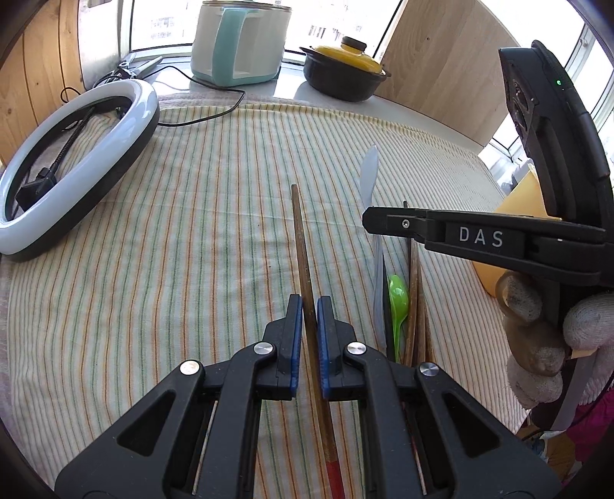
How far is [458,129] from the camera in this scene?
1.912 feet

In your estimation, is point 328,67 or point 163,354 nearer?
point 163,354

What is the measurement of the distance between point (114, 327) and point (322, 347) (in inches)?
5.15

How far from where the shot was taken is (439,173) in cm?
33.5

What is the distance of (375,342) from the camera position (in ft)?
0.515

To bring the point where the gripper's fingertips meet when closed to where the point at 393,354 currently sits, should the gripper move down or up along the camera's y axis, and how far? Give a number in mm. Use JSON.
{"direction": "down", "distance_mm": 47}

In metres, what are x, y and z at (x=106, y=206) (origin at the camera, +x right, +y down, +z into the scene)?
(-0.168, -0.030, 0.143)

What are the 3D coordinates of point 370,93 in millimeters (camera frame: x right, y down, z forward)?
(123, -293, 386)

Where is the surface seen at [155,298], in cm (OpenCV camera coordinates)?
(-9.8, 3.6, 12.7)

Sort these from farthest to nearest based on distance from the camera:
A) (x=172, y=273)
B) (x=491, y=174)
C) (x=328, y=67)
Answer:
(x=491, y=174)
(x=328, y=67)
(x=172, y=273)

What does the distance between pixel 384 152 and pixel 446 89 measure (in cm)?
42.8

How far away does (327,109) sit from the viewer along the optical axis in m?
0.317

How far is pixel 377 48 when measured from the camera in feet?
1.341

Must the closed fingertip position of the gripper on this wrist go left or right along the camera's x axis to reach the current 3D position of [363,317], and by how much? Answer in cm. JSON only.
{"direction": "right", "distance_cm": 4.1}

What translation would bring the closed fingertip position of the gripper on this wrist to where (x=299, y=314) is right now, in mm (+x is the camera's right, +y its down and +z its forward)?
(-3, -3, -29)

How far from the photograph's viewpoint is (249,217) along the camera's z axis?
0.182 metres

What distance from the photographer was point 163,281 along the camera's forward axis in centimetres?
13.5

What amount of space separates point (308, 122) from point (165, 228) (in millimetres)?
229

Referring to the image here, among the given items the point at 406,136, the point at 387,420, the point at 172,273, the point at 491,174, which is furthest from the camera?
the point at 491,174

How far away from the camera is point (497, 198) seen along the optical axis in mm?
392

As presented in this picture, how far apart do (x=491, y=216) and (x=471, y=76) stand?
701 mm

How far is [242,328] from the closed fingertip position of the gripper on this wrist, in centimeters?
4.5

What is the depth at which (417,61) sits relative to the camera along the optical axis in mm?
398

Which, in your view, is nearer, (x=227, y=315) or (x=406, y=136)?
(x=227, y=315)

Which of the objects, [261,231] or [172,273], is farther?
[261,231]

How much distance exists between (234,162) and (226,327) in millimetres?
153

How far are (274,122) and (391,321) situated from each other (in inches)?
10.08
